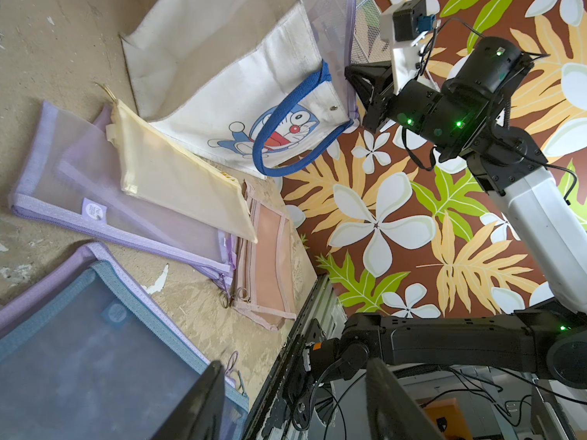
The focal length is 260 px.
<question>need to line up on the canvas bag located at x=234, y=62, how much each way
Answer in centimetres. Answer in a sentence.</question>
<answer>Aligning the claw with the canvas bag located at x=234, y=62 in the gripper's frame takes 7.2 centimeters left and 11.1 centimeters up.</answer>
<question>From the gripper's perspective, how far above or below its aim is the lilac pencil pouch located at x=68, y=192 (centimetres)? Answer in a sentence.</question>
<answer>The end-effector-frame vertical offset from the gripper line to the lilac pencil pouch located at x=68, y=192 comes out to 1.1 centimeters up.</answer>
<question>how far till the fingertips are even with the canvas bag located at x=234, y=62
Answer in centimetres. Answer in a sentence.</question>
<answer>The forward offset of the canvas bag located at x=234, y=62 from the gripper's fingertips along the approach axis is 28.9 centimeters.</answer>
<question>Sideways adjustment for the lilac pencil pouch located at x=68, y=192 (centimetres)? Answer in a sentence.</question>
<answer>The left-right offset of the lilac pencil pouch located at x=68, y=192 with respect to the end effector is 19.7 centimeters left.</answer>
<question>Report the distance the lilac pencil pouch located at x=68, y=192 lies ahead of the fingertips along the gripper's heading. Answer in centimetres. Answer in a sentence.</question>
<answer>To be level with the lilac pencil pouch located at x=68, y=192, the gripper must still advance 15.3 centimeters.</answer>
